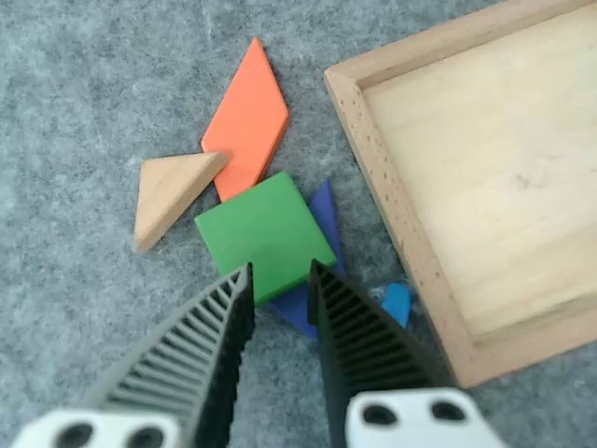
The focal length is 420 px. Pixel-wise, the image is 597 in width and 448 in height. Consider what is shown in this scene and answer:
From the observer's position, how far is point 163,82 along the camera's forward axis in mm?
171

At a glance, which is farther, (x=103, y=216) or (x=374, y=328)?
(x=103, y=216)

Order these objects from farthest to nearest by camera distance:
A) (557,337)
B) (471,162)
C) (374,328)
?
(471,162) > (557,337) > (374,328)

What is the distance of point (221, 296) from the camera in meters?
0.110

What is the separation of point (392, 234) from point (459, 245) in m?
0.024

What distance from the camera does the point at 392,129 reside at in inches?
6.25

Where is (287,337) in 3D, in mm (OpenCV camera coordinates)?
(-3, 39, 147)

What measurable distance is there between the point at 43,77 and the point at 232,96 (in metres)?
0.083

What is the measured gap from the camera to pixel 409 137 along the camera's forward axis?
158mm

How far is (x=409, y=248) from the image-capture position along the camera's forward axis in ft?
0.468

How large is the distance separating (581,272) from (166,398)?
0.138 m

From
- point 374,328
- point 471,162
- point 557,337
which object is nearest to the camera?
point 374,328

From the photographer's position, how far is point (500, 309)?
0.467ft

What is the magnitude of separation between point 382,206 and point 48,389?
0.133 meters

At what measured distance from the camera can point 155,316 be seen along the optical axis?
151 mm

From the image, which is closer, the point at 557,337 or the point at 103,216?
the point at 557,337

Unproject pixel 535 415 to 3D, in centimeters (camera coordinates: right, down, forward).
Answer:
(7.8, 6.2, 13.7)

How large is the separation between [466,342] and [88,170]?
151 mm

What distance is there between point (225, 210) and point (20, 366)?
0.093 meters

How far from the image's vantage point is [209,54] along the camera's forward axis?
0.173 m

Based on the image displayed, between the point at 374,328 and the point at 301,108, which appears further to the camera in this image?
the point at 301,108

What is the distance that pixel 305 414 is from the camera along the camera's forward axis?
0.464 ft

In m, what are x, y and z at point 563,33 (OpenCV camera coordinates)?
(0.104, -0.074, 0.163)
